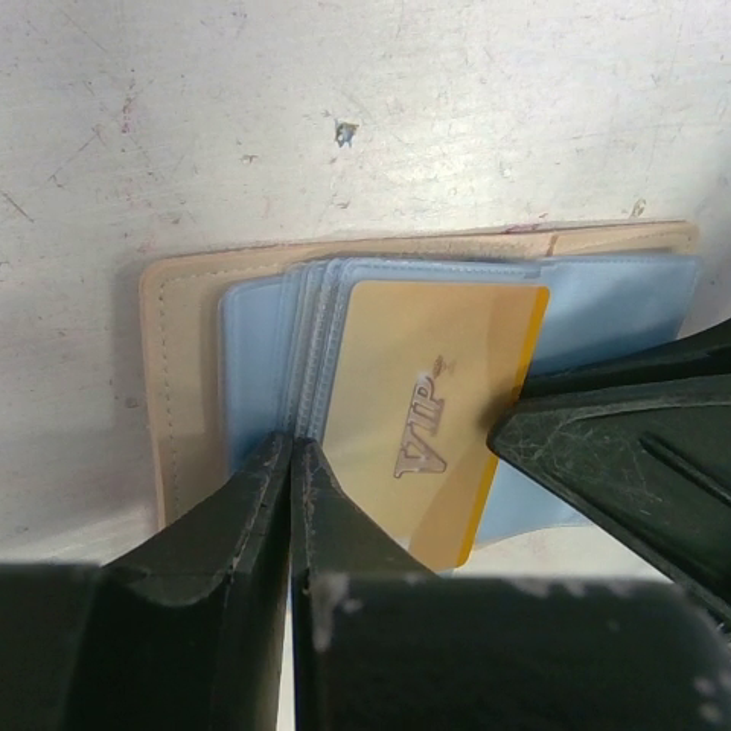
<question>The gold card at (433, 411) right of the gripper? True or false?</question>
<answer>True.</answer>
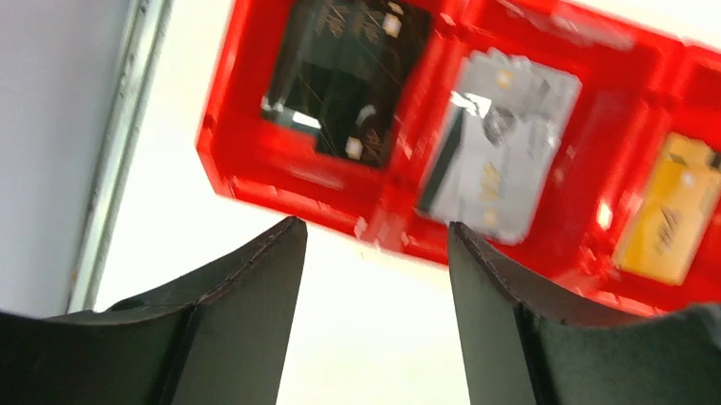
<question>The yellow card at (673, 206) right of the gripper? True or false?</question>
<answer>True.</answer>
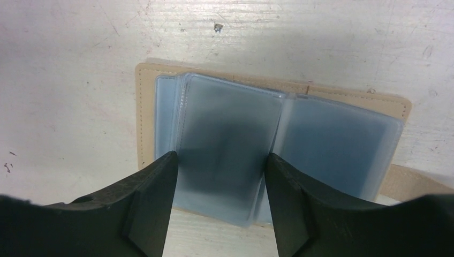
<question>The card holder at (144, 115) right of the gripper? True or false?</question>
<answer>False.</answer>
